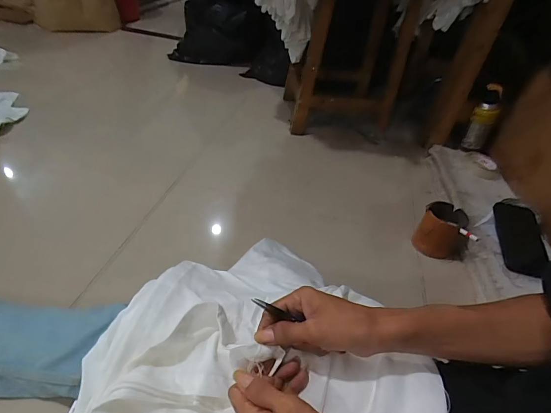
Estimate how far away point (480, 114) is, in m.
0.91
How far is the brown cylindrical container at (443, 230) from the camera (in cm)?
72.0
